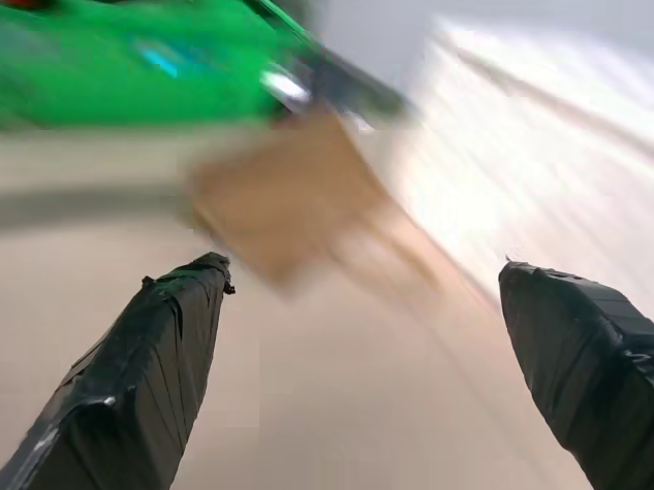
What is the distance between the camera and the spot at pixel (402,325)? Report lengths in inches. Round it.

13 inches.

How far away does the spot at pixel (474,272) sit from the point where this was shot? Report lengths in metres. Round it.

That's 0.39 metres.

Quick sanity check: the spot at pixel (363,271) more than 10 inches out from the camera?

yes

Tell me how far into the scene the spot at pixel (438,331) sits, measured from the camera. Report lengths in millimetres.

The depth is 324 millimetres.

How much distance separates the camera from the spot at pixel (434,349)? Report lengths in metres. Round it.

It's about 0.31 metres away.

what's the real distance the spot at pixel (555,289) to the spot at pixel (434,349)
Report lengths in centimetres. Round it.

Roughly 24 centimetres in a straight line.

